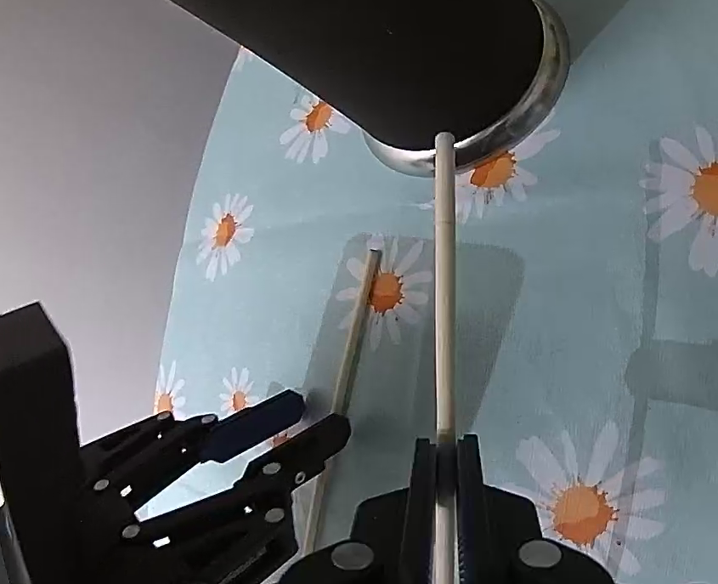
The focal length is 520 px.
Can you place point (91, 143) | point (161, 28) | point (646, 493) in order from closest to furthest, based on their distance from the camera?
point (646, 493) < point (91, 143) < point (161, 28)

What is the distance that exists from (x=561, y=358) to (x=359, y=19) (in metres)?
0.144

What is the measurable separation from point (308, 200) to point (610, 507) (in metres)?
0.225

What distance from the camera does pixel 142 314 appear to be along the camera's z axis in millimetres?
1457

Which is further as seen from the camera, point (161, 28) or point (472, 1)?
point (161, 28)

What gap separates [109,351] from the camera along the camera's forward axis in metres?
1.372

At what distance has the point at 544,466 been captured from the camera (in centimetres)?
18.1

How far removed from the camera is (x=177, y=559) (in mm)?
153

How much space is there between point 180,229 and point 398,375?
57.57 inches

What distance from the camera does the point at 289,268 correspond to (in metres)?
0.297

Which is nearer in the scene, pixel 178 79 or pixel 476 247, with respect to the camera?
pixel 476 247

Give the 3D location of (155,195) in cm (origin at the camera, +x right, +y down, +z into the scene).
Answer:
(-62.0, -29.4, 148.0)

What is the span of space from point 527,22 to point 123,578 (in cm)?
26.4

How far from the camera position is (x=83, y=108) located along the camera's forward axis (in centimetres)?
126.8

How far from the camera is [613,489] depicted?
6.37 inches

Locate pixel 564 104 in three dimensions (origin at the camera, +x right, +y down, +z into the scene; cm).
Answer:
(8.9, -8.5, 20.9)

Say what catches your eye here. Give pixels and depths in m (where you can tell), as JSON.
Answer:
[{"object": "wooden chopstick", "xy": [354, 331], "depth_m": 0.254}, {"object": "white chopstick", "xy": [444, 290]}]

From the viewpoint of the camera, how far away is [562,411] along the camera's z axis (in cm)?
18.2
